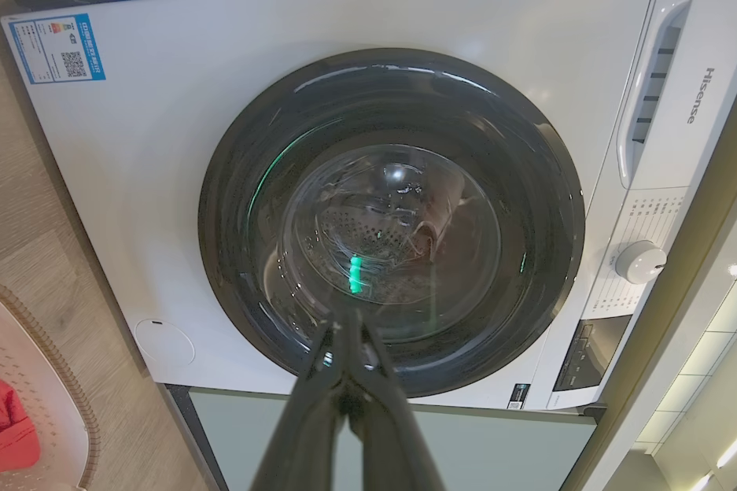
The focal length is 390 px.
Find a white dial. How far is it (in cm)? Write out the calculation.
Position in the image: (639, 262)
Opposite edges: (627, 279), (654, 243)
Span in pixels = √((654 - 627)² + (279 - 243)²) = 45 px
True span ≈ 5.4 cm
Distance from the camera = focal length · true span / span in pixels = 390 · 5.4 / 45 = 46.8 cm
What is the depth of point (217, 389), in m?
0.74
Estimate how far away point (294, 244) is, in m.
0.53
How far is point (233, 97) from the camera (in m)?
0.43
